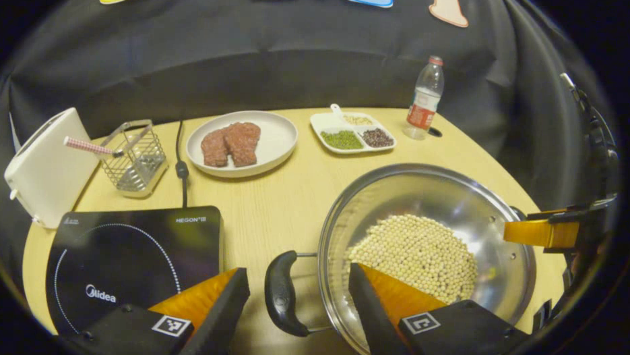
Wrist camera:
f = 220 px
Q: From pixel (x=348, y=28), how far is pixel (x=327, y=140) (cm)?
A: 34.2
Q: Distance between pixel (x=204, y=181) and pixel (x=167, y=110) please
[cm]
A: 30.8
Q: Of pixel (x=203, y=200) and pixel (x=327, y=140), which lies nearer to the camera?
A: pixel (x=203, y=200)
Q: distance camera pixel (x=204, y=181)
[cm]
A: 31.9
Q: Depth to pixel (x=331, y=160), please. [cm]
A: 38.9
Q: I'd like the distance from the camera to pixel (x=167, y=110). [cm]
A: 43.5
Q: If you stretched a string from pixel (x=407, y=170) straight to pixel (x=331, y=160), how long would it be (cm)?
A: 16.4
